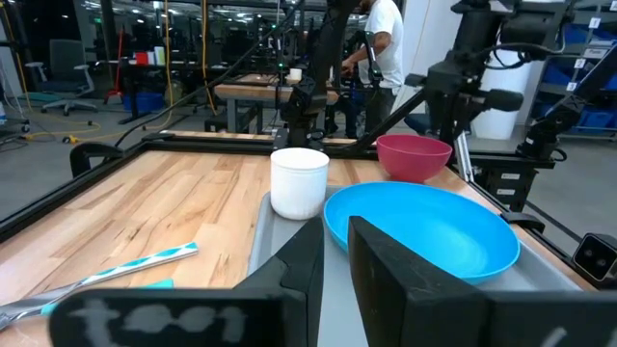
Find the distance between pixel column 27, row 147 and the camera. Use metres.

Roughly 3.20 m

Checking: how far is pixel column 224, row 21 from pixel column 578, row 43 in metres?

Roughly 4.69 m

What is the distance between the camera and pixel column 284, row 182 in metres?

Roughly 0.44 m

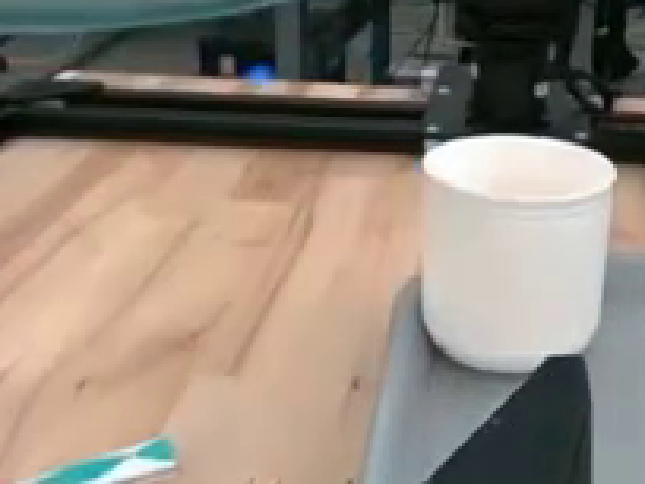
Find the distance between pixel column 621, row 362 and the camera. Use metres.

Roughly 0.47 m

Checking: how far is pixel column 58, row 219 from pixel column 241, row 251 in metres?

Roughly 0.12 m

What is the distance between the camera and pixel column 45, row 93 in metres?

Roughly 0.86 m

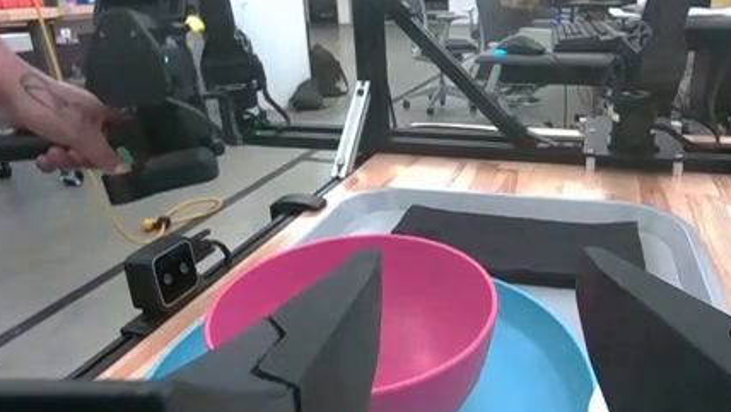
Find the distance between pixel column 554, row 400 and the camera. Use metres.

Roughly 0.32 m

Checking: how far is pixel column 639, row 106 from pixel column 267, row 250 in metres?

Roughly 0.48 m

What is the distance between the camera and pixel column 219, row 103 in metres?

Roughly 0.90 m

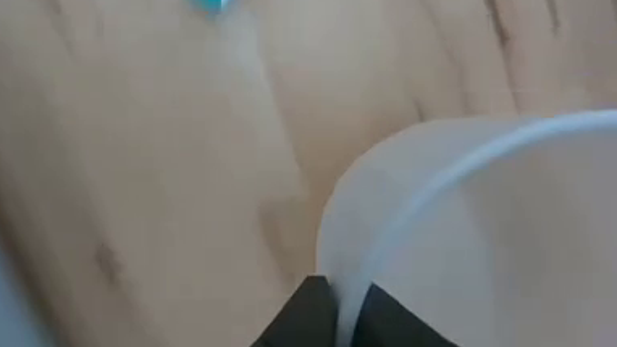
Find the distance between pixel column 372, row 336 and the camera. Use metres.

Roughly 0.08 m

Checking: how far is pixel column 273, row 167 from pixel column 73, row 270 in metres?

Roughly 0.08 m

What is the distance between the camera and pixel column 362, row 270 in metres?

Roughly 0.09 m

